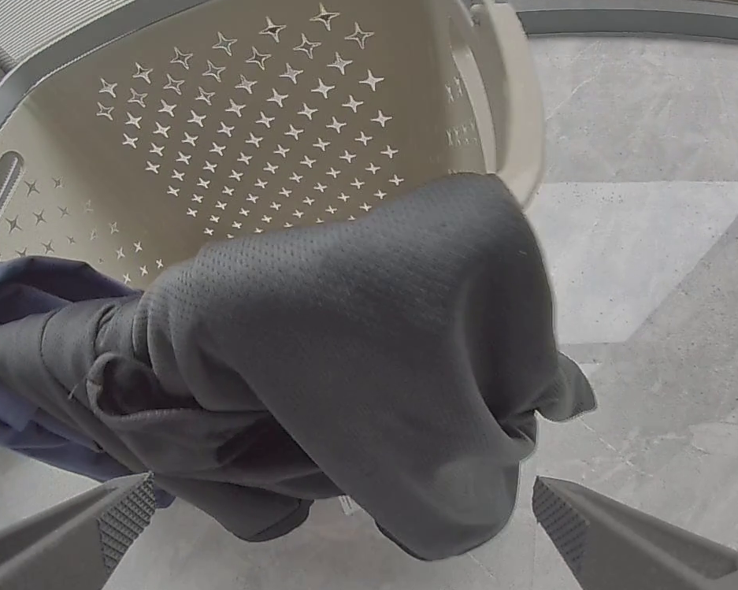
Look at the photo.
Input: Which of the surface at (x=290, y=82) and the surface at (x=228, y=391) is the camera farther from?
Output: surface at (x=290, y=82)
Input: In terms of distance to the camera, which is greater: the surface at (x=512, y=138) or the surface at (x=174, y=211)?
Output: surface at (x=174, y=211)
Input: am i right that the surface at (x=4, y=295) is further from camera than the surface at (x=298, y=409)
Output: yes
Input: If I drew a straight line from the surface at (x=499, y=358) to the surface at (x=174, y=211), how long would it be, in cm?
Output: 43.2
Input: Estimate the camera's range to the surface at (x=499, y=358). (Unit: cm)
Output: 10.1
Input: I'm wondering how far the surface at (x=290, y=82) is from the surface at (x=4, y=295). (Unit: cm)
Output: 25.1
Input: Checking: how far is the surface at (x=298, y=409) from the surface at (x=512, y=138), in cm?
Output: 8.7
